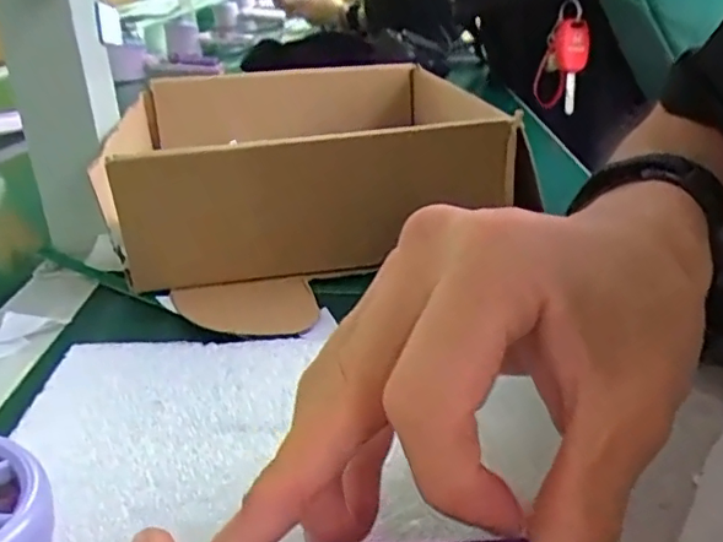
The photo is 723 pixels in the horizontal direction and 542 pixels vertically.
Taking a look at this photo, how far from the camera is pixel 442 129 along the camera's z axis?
0.337 meters

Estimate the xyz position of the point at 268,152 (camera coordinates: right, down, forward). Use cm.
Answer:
(-4.3, -5.4, 31.8)

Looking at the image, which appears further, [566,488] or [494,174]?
[494,174]

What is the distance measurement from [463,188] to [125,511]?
22.3 cm

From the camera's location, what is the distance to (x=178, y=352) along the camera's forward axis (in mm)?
280

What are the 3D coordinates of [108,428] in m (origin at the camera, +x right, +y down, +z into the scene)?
(-0.087, 0.054, 0.239)

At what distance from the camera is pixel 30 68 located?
42.6 centimetres

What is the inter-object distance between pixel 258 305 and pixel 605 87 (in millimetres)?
545

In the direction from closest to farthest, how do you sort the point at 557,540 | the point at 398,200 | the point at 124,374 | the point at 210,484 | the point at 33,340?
the point at 557,540
the point at 210,484
the point at 124,374
the point at 33,340
the point at 398,200

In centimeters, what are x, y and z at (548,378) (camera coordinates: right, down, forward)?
(4.3, 2.5, 16.1)

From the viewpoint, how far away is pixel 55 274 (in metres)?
0.377

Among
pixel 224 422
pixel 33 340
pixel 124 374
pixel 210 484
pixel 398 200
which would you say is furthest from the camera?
pixel 398 200

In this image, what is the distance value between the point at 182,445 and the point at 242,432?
0.020 metres

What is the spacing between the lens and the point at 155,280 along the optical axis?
345 mm

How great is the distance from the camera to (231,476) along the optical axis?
0.216 meters

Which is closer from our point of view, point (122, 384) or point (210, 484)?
point (210, 484)

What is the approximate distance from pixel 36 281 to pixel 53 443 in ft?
0.554

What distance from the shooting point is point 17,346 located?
1.019 ft

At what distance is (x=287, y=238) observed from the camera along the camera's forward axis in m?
0.347

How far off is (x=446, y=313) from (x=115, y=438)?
0.141 metres

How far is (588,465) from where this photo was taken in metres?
0.153

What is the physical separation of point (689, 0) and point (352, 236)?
0.524m

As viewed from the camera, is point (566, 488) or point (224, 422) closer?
point (566, 488)
